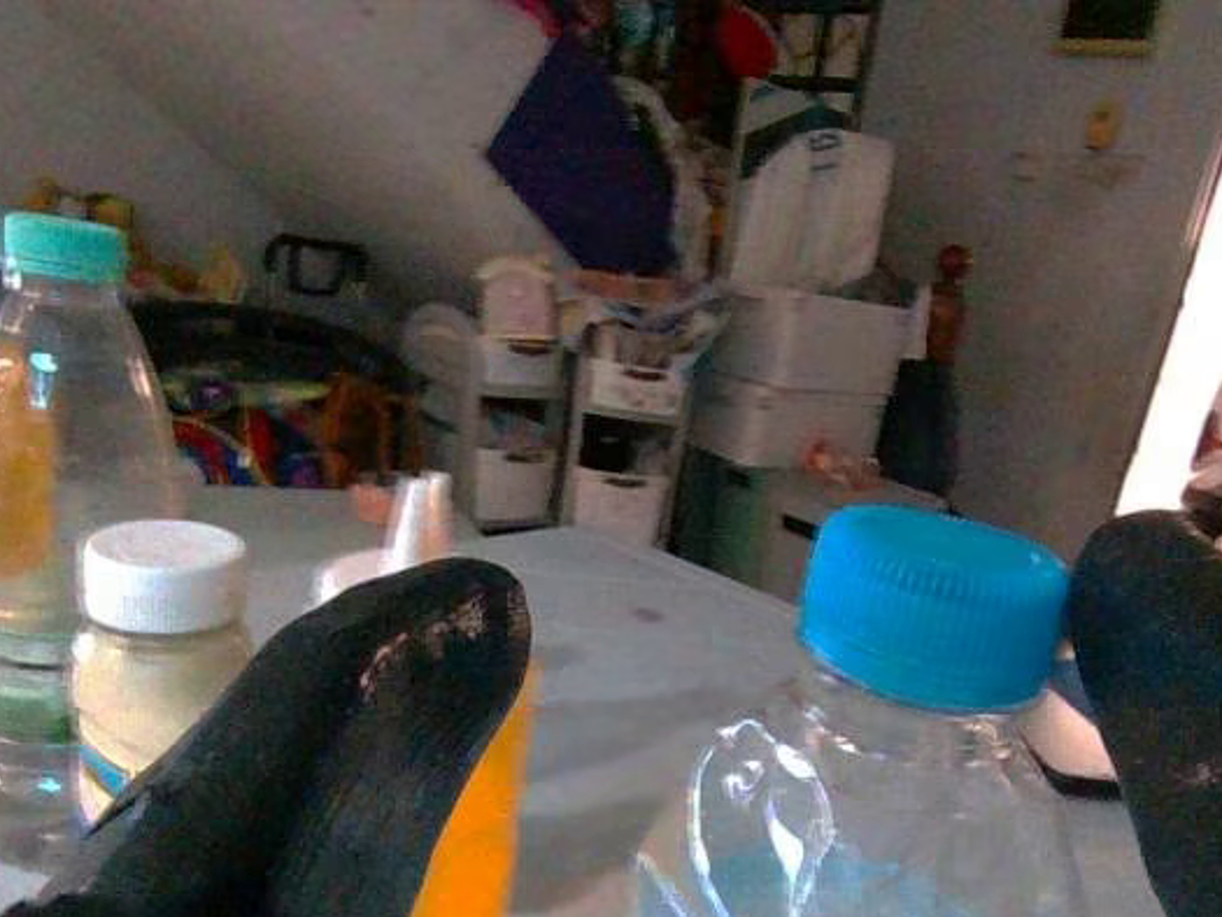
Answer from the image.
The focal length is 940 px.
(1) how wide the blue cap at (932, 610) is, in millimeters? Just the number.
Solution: 28
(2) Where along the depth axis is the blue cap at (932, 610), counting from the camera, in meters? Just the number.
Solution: 0.097
